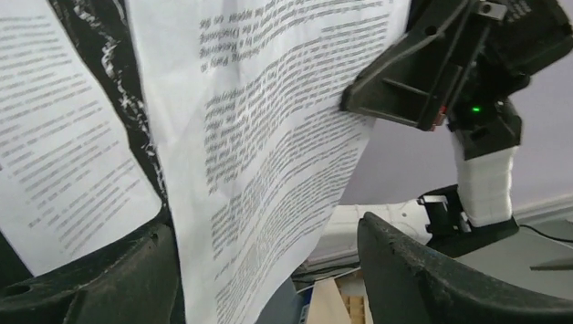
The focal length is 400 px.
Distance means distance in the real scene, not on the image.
Q: distance between the spot at (415,44) and the spot at (296,284)? 75.0cm
Q: distance between the spot at (318,307) and the spot at (298,20)? 84.1cm
Q: distance between the spot at (266,6) and the spot at (342,128)? 11.8cm
I want the depth gap: how far behind the spot at (284,98) is the spot at (296,284)? 71.9cm
checking depth order, the spot at (298,20) or the spot at (318,307) nearer the camera? the spot at (298,20)
How far from the camera would you say the spot at (266,6) is? 15.2cm
What's the depth of the spot at (342,128) in this frame? 25.5cm
